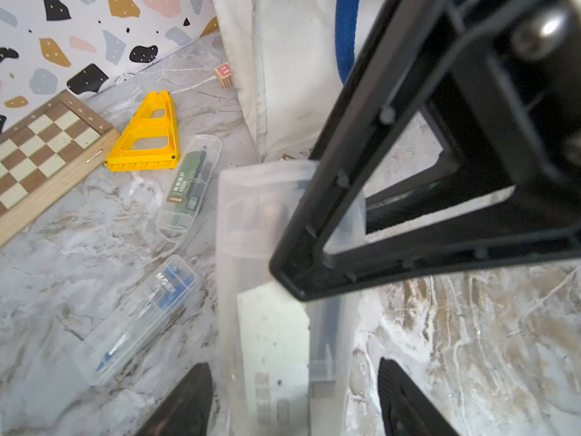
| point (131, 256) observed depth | 31.1 cm |
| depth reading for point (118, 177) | 36.3 cm |
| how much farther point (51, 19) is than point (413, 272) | 32.4 cm |
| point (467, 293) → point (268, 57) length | 28.6 cm |
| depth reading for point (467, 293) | 26.2 cm |
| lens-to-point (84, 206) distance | 34.7 cm |
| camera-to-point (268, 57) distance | 25.3 cm |
